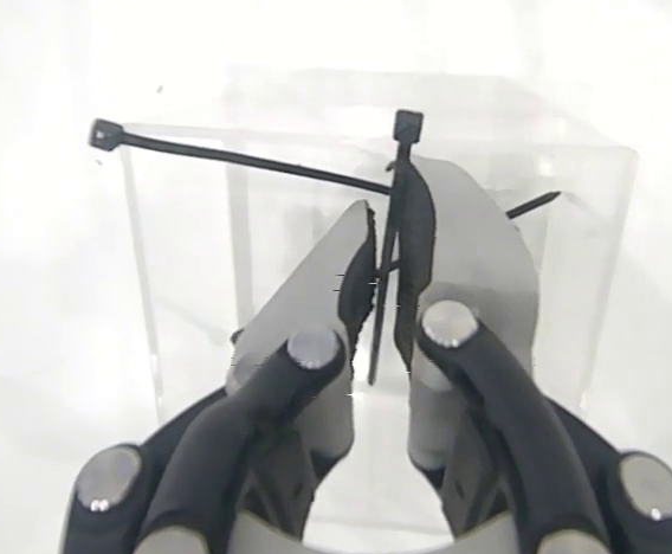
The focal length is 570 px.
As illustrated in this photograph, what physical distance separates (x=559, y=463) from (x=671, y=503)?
0.047ft

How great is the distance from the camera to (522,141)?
0.121 metres

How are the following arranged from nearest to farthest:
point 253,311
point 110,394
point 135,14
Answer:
point 135,14, point 253,311, point 110,394

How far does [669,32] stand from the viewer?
0.104 metres

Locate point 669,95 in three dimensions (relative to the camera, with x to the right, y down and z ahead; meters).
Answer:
(0.077, -0.042, 0.109)

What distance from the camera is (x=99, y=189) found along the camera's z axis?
152mm

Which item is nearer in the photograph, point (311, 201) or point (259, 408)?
point (259, 408)

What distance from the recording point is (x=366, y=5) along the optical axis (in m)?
0.116

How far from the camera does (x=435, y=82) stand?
4.72 inches

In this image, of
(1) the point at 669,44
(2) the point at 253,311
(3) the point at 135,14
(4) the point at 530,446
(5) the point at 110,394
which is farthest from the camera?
(5) the point at 110,394

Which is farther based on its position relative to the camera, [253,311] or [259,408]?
[253,311]

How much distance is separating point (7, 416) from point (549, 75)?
203 millimetres

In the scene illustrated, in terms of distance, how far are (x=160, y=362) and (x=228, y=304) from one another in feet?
0.108

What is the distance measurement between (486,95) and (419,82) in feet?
0.054

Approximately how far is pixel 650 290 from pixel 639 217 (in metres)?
0.021

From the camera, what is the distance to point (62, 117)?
0.476ft

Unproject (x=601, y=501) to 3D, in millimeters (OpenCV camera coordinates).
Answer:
(37, 30, 72)

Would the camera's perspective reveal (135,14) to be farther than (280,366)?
Yes

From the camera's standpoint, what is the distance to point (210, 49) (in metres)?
0.128

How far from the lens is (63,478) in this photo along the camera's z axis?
208 millimetres

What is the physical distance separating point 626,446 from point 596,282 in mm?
55

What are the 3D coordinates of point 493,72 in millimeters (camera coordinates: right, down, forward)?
(38, -48, 116)

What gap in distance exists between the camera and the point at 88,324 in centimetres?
17.5
